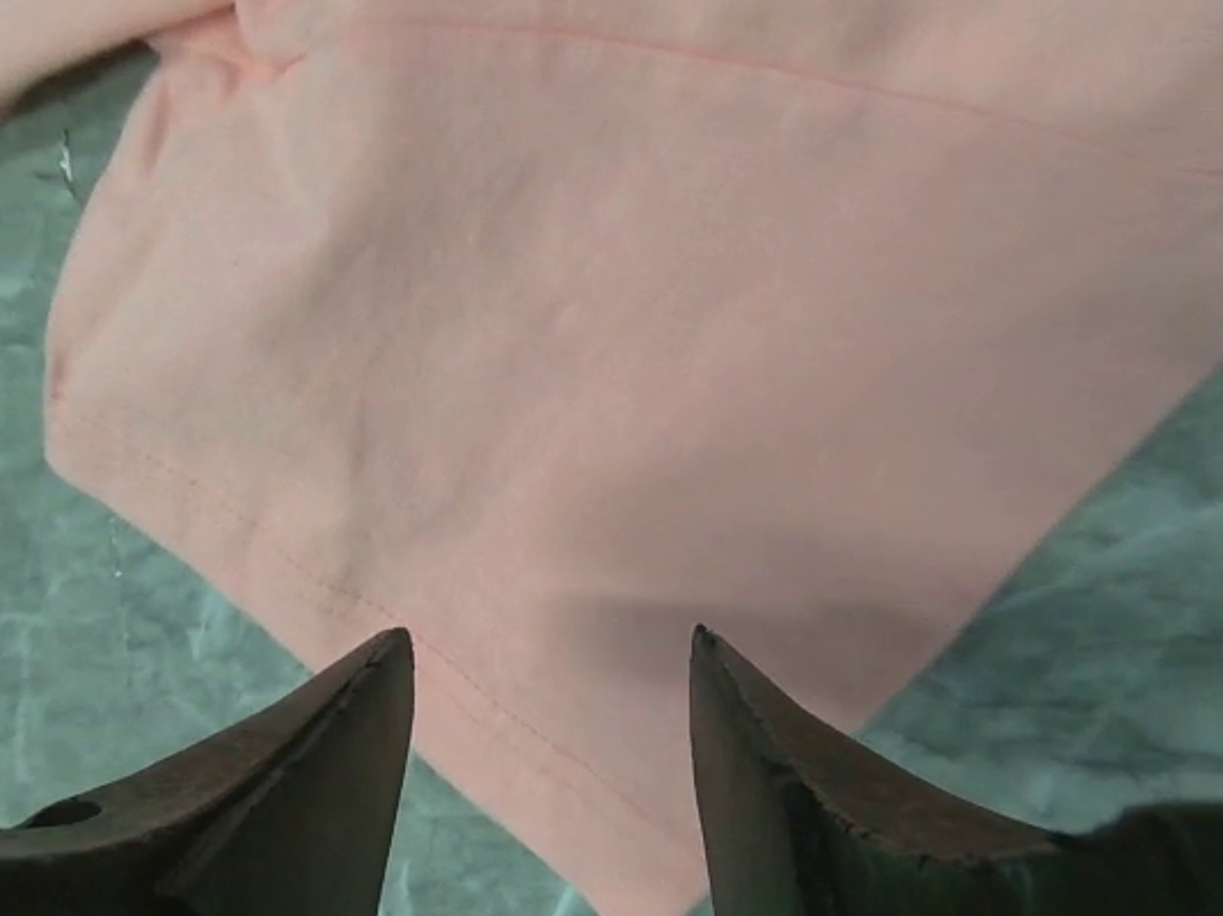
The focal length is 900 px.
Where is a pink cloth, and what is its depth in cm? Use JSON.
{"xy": [539, 333], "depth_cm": 17.7}
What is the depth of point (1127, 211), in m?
0.144
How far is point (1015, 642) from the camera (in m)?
0.165
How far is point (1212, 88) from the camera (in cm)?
13.7
